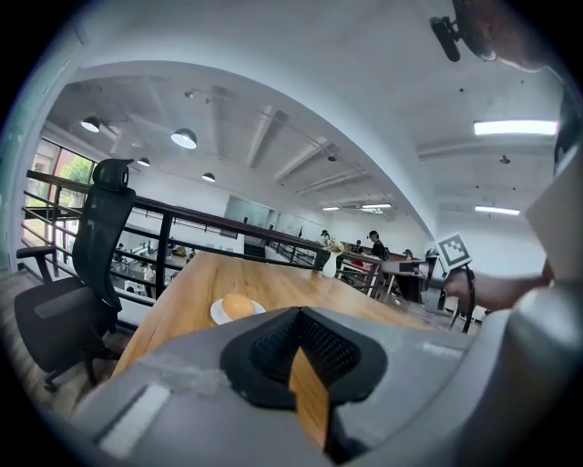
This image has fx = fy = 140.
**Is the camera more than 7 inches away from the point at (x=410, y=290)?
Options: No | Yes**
Yes

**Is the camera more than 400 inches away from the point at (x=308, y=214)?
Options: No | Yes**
No

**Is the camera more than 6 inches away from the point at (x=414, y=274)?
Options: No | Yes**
Yes

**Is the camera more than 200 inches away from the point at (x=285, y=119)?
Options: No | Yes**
No

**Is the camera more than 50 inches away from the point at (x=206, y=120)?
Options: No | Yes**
Yes

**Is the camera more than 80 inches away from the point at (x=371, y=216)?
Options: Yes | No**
Yes

